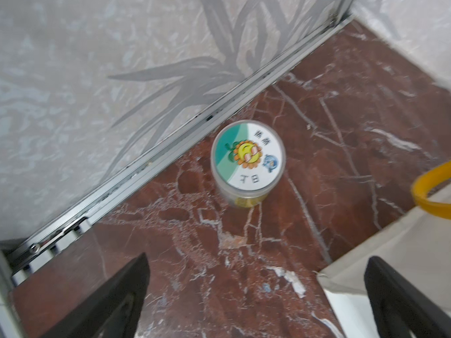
For a two-finger grasp, how wide is the can? [centimeters]
8.8
